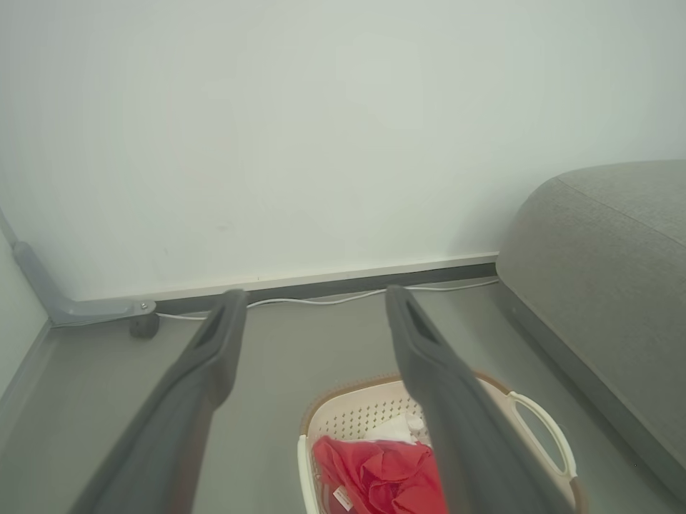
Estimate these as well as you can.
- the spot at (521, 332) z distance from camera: 30.6 inches.
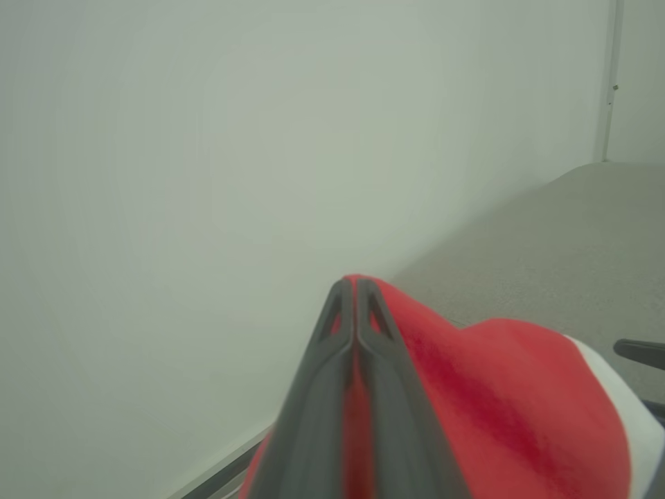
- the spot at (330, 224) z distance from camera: 28.6 inches.
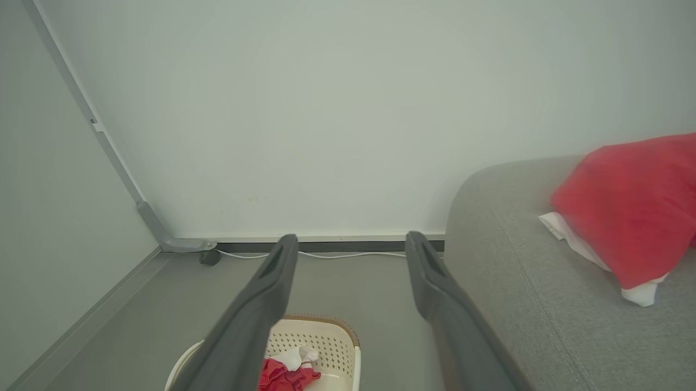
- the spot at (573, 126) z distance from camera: 23.3 inches.
